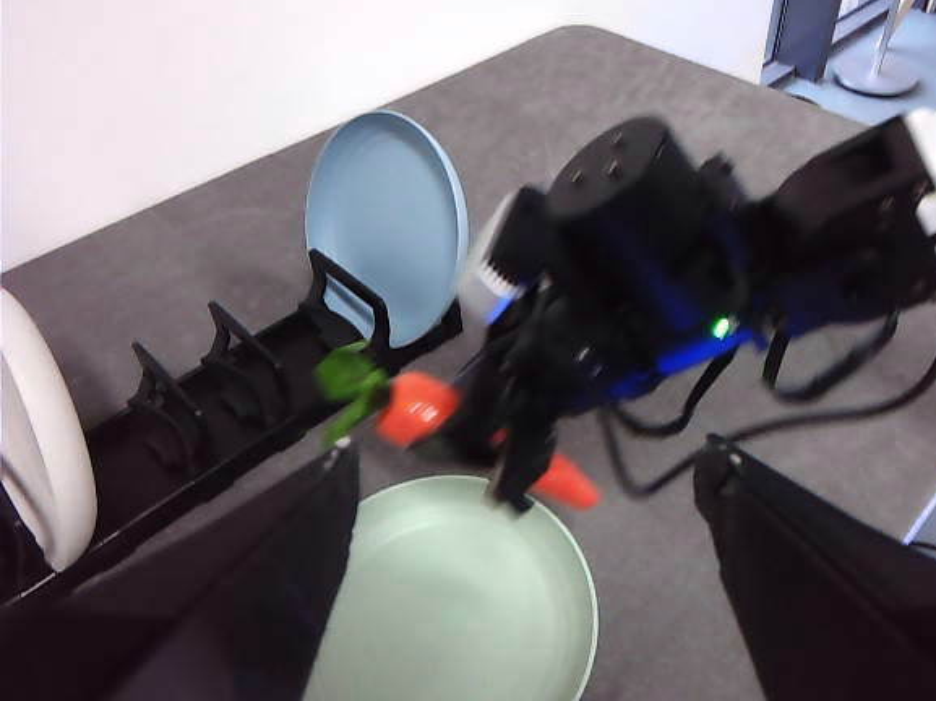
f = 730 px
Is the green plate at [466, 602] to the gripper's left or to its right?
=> left
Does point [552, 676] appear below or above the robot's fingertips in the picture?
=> below
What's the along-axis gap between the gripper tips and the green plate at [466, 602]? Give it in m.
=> 0.275
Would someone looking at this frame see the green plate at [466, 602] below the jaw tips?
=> yes
